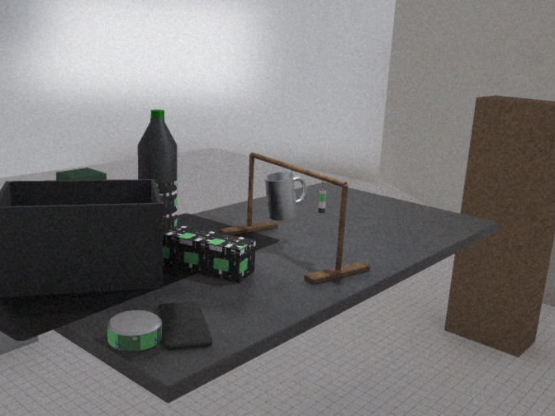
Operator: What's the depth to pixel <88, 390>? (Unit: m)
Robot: 2.41
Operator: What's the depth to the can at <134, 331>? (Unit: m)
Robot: 0.94
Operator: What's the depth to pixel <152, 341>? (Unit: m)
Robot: 0.96
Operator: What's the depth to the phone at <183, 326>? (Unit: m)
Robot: 1.02
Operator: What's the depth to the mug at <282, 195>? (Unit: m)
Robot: 1.36
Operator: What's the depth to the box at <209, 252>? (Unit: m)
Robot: 1.24
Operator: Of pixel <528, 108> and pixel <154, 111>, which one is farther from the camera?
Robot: pixel <528, 108>
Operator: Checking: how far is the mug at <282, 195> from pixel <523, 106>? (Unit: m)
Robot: 1.70
